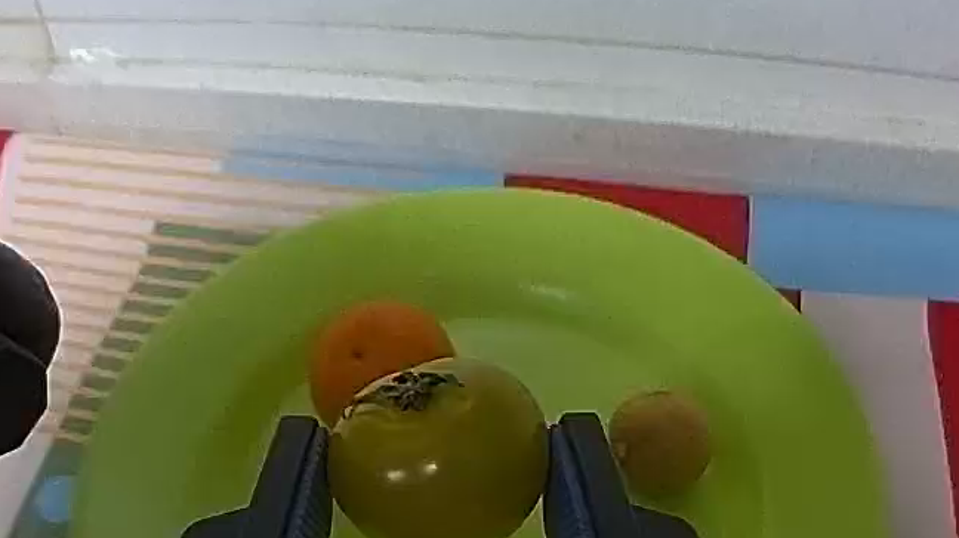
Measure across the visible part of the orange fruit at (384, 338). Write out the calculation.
Actual size ≈ 3.8 cm
Edge pixels: (308, 381), (430, 314)
Size in the image = √((430 − 308)² + (381 − 314)²) = 139 px
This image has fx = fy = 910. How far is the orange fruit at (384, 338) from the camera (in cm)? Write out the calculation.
Depth = focal length × actual size ÷ size in the image = 910 × 3.8 ÷ 139 = 24.9 cm
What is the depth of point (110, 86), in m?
0.340
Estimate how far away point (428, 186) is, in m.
0.323
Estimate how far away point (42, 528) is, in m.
0.244
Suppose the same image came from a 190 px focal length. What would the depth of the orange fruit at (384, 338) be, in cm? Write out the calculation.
Depth = focal length × actual size ÷ size in the image = 190 × 3.8 ÷ 139 = 5.2 cm
